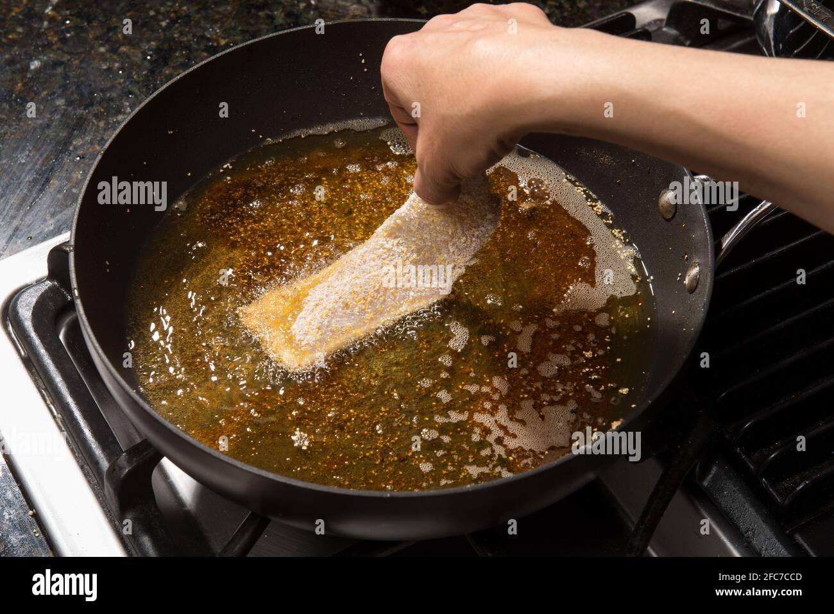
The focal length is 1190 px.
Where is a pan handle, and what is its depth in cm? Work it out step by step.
Location: (740, 224)
Edge pixels: (716, 265), (762, 200)
Size in the image = √((762 − 716)² + (265 − 200)²) = 80 px
True size ≈ 3.9 cm
Distance from the camera = focal length × true size / size in the image = 1190 × 3.9 / 80 = 58.0 cm
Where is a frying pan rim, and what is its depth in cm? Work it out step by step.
Location: (305, 483)
Edge pixels: (69, 263), (650, 403)
Size in the image = √((650 − 69)² + (403 − 263)²) = 598 px
True size ≈ 25.6 cm
Distance from the camera = focal length × true size / size in the image = 1190 × 25.6 / 598 = 50.9 cm
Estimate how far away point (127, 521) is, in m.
0.549
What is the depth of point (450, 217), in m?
0.619
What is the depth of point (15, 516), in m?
0.566
